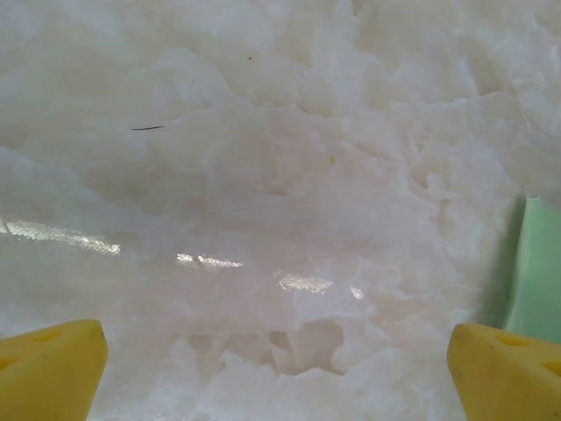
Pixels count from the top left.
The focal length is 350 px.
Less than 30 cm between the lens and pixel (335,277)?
Yep
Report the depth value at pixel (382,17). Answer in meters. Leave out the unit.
0.189
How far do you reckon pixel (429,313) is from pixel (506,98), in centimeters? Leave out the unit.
14.6
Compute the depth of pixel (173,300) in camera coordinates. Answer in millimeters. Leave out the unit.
147
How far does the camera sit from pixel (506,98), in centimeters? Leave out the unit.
21.9
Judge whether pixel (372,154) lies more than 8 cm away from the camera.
Yep
